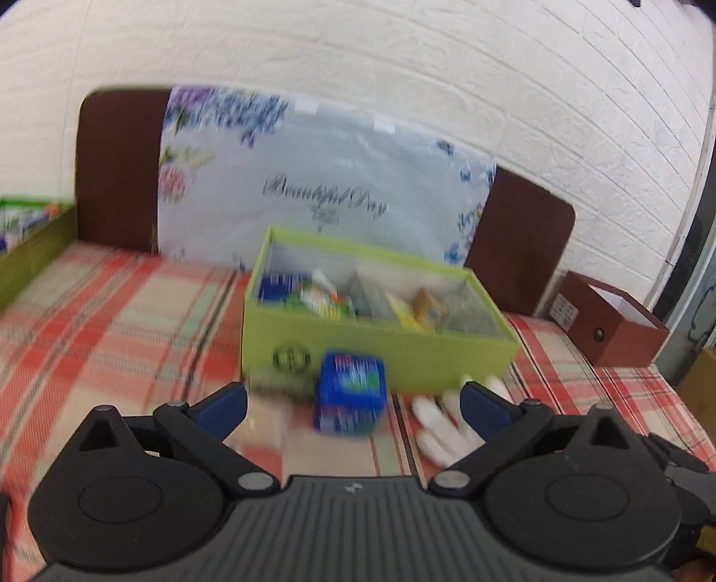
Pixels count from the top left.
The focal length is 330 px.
1. I want the one farther from the camera, the spot at (x=499, y=180) or the spot at (x=117, y=328).
the spot at (x=499, y=180)
2. how far between the spot at (x=530, y=228) and the spot at (x=117, y=328)
Answer in inches.
approx. 24.1 inches
3. depth of the spot at (x=367, y=485)
Answer in inches.
approx. 2.4 inches
4. What depth does the camera see the spot at (x=530, y=228) at? Answer in inches.
approx. 19.6 inches
5. How far away from the viewer does the spot at (x=434, y=281) sit? Answer in inches.
approx. 17.2 inches
6. The spot at (x=489, y=183) is how far from the camera? Answer in inches.
approx. 17.8 inches
7. Depth reading at the spot at (x=282, y=210)? Answer in inches.
approx. 17.2 inches
